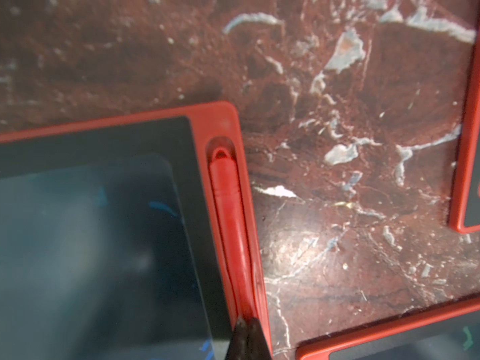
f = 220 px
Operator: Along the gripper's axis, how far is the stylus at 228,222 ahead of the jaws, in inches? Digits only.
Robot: 0.3
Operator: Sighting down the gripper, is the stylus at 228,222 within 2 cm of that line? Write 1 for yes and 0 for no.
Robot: 0
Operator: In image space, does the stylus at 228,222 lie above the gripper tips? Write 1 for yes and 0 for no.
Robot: 1
